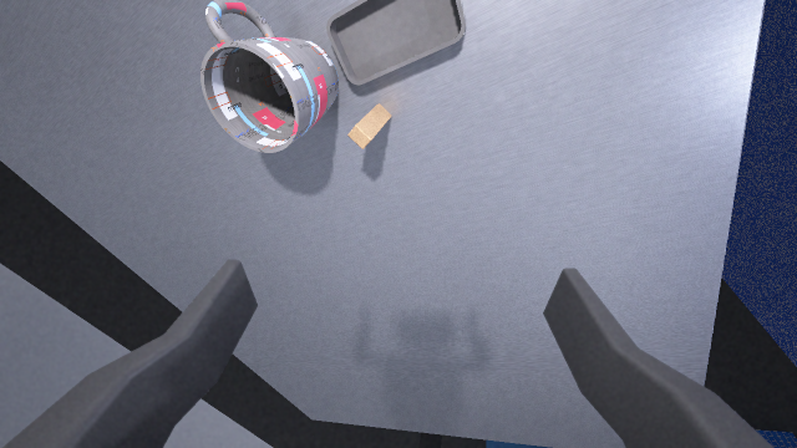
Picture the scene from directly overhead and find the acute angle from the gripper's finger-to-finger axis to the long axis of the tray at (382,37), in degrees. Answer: 24°.
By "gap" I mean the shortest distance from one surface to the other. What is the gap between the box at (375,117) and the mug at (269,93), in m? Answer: 0.034 meters.
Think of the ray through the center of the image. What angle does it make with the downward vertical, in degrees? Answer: 40°.
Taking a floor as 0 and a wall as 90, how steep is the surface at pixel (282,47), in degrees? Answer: 88°.
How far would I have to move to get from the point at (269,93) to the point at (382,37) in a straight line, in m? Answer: 0.131 meters.
